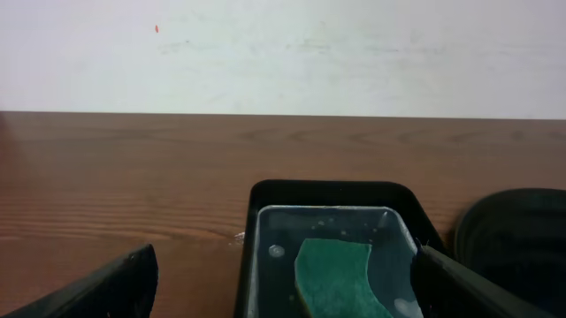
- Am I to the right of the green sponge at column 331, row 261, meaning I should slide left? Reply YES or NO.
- NO
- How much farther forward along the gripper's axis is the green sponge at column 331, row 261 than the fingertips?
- roughly 4.8 inches
